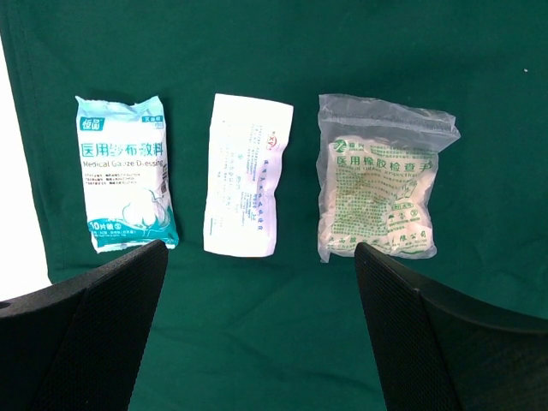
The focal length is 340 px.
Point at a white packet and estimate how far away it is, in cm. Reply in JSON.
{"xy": [250, 128], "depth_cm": 22.4}
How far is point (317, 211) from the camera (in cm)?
25.1
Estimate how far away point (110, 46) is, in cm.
21.5
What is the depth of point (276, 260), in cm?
26.1
